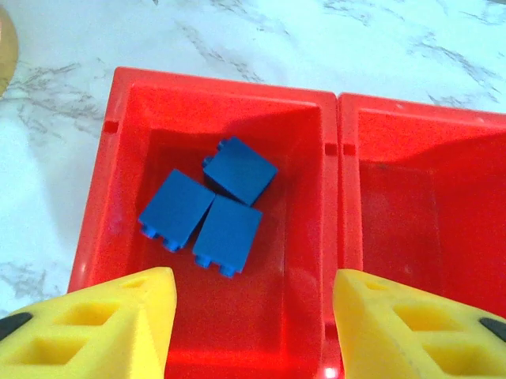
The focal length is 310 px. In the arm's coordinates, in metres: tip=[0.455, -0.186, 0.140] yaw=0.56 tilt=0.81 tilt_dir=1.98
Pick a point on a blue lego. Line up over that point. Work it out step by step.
Blue lego: pixel (239, 174)
Going straight down, the gripper lands at: (228, 280)
Error right in the picture: about 0.004 m
Error up in the picture: about 0.066 m
Picture right, in the arm's axes = (cos(yaw), sin(yaw)) = (cos(0.56), sin(0.56)) = (0.847, 0.531)
Picture up, in the arm's axes = (-sin(yaw), cos(yaw)) = (-0.531, 0.847)
Move = error right * picture right + error up * picture up = 0.004 * (0.847, 0.531) + 0.066 * (-0.531, 0.847) = (-0.032, 0.058) m
New position = tip + move = (0.455, -0.186) + (-0.032, 0.058) = (0.423, -0.128) m
Distance to move = sqrt((-0.032)^2 + 0.058^2) = 0.066 m
Already lined up (within 0.02 m)? 0.066 >= 0.02, so no
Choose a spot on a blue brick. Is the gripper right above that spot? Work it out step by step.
Blue brick: pixel (225, 238)
Going straight down, the gripper lands at: (228, 280)
Error right in the picture: about -0.003 m
Error up in the picture: about 0.025 m
Picture right, in the arm's axes = (cos(yaw), sin(yaw)) = (cos(0.56), sin(0.56)) = (0.847, 0.531)
Picture up, in the arm's axes = (-sin(yaw), cos(yaw)) = (-0.531, 0.847)
Move = error right * picture right + error up * picture up = -0.003 * (0.847, 0.531) + 0.025 * (-0.531, 0.847) = (-0.016, 0.020) m
New position = tip + move = (0.455, -0.186) + (-0.016, 0.020) = (0.439, -0.166) m
Distance to move = sqrt((-0.016)^2 + 0.020^2) = 0.026 m
Lined up (within 0.02 m)? 0.026 >= 0.02, so no
